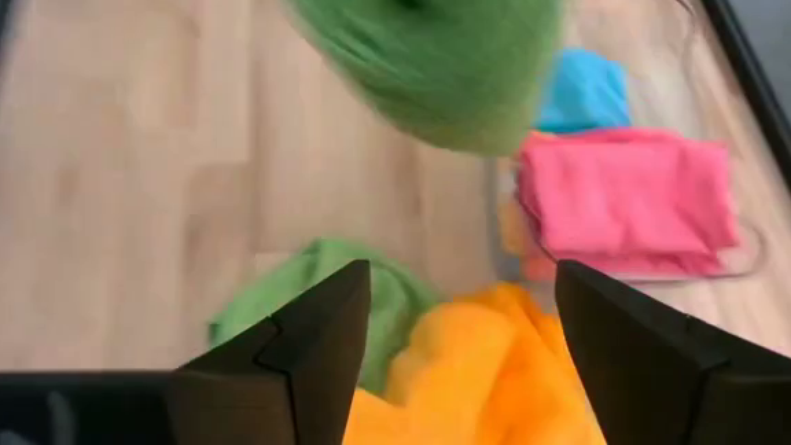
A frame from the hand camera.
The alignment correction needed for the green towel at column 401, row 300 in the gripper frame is 2.9 centimeters to the left and 12.7 centimeters down.
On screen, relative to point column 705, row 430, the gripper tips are higher.
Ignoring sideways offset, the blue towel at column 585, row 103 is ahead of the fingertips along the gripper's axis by 30.9 centimeters.
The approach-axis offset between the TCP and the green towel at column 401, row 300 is 18.5 centimeters.
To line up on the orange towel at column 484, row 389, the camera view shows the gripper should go down.
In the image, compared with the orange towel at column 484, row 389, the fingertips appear higher.
